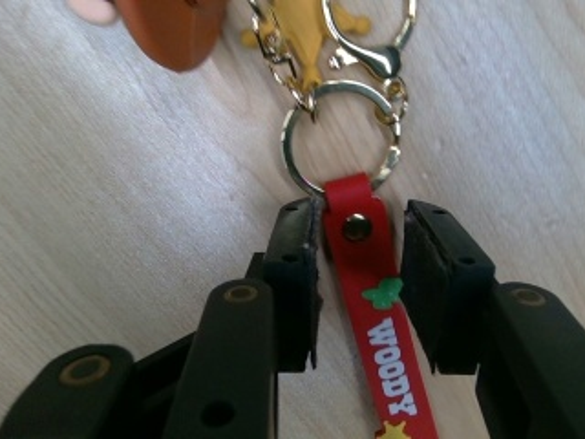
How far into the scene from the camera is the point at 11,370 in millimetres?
131

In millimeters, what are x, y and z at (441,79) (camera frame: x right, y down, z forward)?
(39, -36, 100)

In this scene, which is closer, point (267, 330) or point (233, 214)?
point (267, 330)

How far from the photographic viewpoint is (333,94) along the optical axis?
4.01 inches

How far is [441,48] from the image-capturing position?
0.319ft

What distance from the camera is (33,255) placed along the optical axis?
119mm

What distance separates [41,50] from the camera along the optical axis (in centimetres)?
10.1

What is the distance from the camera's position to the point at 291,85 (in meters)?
0.101

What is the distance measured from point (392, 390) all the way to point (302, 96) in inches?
3.20

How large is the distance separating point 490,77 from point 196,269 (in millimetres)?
97

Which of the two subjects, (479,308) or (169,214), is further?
(169,214)

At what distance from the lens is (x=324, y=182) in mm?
103

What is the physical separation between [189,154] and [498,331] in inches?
3.31

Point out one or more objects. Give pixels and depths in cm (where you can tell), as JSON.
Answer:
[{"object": "red strap", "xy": [366, 266], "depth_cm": 9.5}, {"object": "gold ring", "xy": [339, 138]}]

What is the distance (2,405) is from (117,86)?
0.109 metres

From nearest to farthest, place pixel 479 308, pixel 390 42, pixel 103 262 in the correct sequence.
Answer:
pixel 479 308
pixel 390 42
pixel 103 262

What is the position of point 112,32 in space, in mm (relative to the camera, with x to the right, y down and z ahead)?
(-43, -45, 99)

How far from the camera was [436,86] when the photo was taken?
0.100 m
